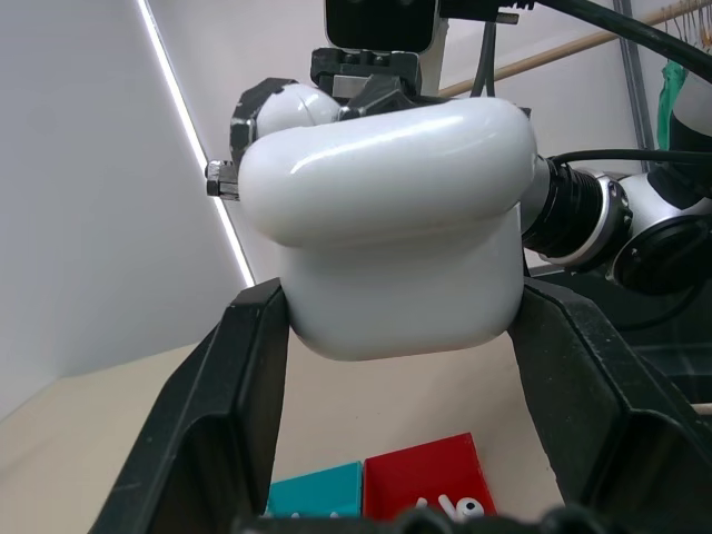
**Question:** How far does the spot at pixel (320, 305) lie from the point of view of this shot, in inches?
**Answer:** 3.5 inches

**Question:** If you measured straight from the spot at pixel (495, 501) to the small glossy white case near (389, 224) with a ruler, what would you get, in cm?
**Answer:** 24.7 centimeters

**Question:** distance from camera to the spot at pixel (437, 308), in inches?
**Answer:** 3.5 inches

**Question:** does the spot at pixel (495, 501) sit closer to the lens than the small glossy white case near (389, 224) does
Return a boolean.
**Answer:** False

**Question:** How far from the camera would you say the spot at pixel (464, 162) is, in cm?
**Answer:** 6.7 centimeters

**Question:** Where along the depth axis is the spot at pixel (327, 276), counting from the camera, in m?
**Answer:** 0.087 meters

